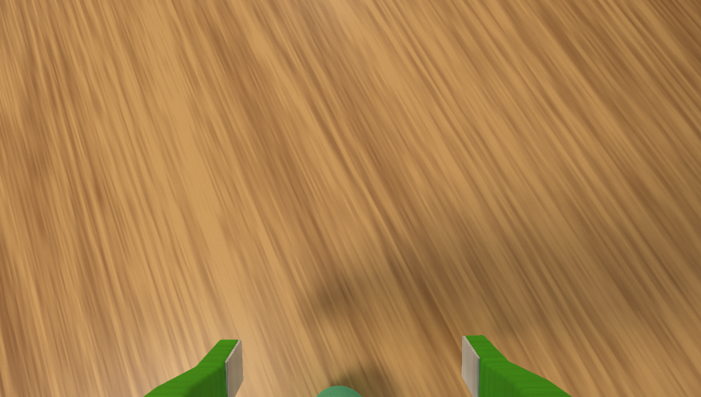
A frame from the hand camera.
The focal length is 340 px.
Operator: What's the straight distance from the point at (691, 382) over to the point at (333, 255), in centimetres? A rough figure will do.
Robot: approx. 19 cm
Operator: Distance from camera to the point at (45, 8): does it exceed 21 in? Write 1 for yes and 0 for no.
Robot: 0
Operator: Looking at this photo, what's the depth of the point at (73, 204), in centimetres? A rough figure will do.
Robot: approx. 24 cm
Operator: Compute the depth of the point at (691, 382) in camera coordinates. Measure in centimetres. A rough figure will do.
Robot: approx. 17 cm
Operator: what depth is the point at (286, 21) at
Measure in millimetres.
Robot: approx. 245 mm
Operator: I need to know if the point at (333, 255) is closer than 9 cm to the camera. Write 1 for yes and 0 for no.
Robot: 0
